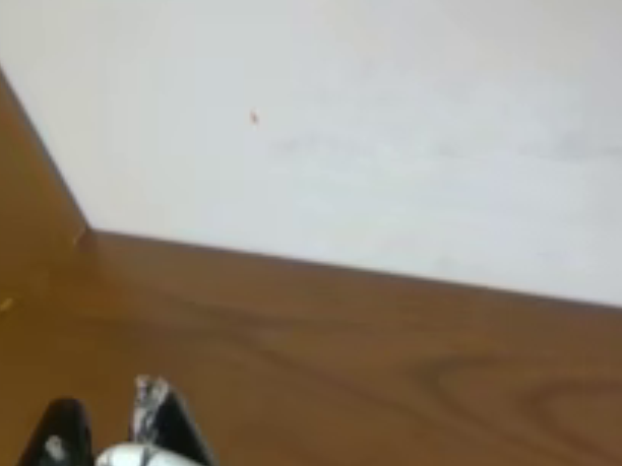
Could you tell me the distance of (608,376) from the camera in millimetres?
763

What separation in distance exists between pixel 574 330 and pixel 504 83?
0.655 feet

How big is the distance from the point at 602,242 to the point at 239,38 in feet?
1.047

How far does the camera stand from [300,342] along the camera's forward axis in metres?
0.898

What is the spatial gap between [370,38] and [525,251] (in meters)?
0.206

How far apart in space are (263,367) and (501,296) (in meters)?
0.204

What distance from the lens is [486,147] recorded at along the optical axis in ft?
2.547

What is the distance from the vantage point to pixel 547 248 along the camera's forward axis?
0.807 meters

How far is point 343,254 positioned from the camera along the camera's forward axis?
95.2 cm

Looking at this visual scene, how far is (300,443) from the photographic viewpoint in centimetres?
80.2

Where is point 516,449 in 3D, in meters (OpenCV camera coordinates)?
(0.132, 0.143, 0.736)

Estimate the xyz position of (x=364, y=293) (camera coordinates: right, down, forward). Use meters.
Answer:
(0.042, 0.052, 0.923)

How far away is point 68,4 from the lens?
0.938 m

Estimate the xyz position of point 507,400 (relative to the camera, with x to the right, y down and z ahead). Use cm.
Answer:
(13.3, 11.7, 77.3)

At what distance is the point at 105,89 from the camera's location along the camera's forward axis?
0.994 meters

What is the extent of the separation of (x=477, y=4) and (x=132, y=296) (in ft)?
1.665

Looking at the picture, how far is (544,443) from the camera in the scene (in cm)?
73.4

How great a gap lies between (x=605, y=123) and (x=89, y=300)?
1.892ft
